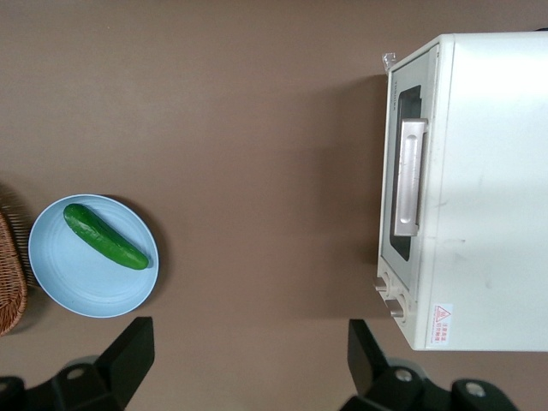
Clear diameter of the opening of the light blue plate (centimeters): 21.2 cm
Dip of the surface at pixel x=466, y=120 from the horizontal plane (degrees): 4 deg
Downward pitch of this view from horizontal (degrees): 78 deg
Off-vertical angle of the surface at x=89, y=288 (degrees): 86 deg
